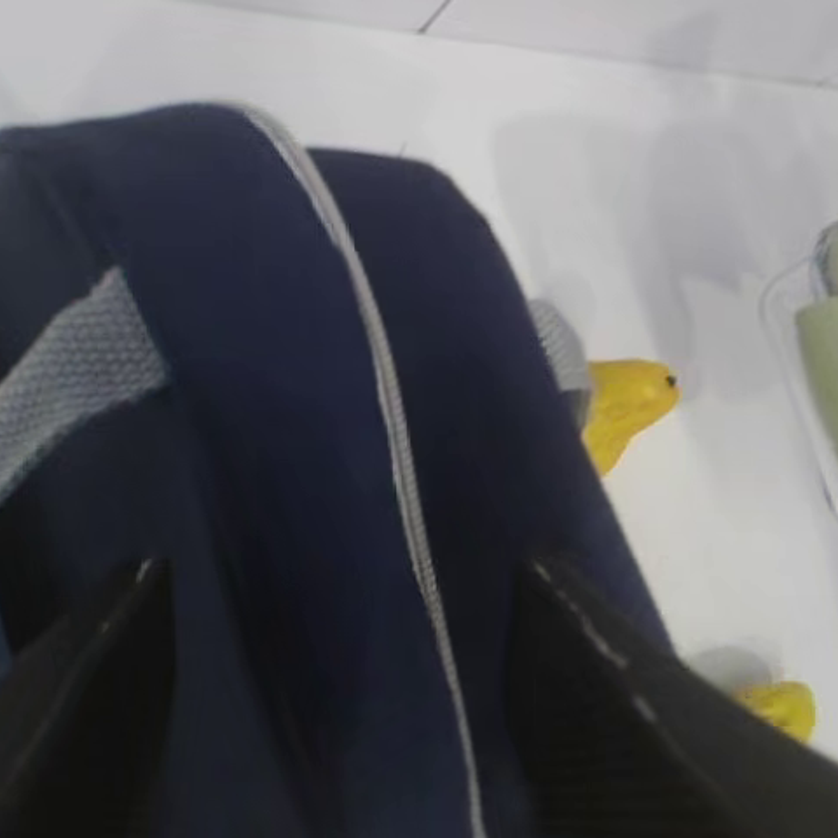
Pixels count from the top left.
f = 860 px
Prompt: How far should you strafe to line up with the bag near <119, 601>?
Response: From here, 27 mm to the left.

